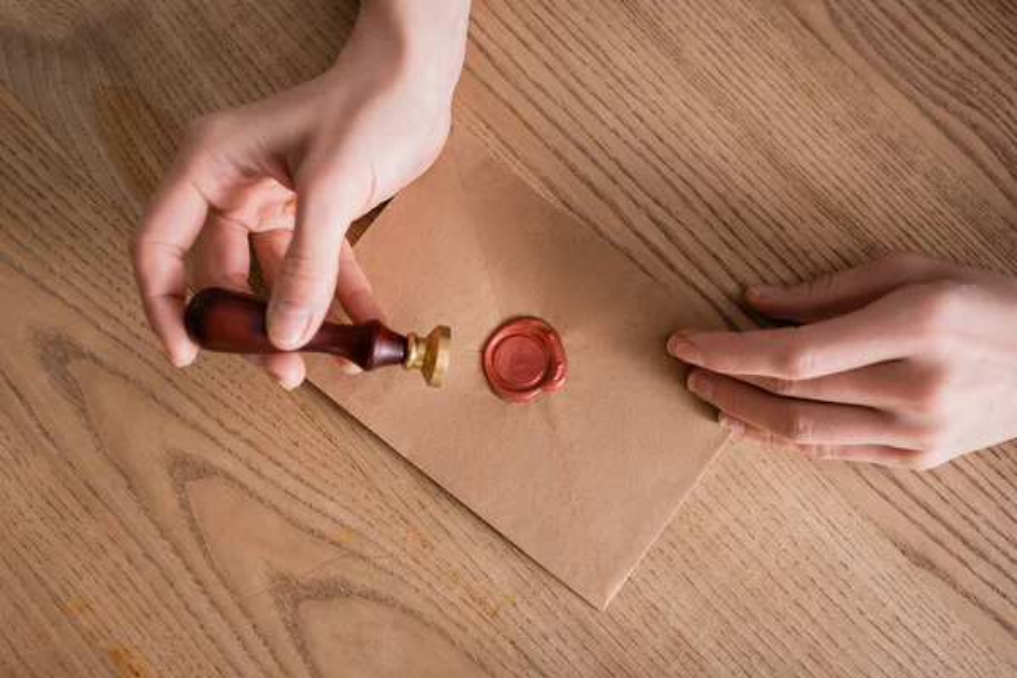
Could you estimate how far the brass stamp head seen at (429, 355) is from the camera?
36.7 cm.
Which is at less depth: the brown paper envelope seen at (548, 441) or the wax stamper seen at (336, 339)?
The wax stamper.
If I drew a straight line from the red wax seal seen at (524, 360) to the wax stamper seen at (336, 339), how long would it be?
8.6 cm.
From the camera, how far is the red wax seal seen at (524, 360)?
42.1 cm.
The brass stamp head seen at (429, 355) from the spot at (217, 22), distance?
16.8 cm.
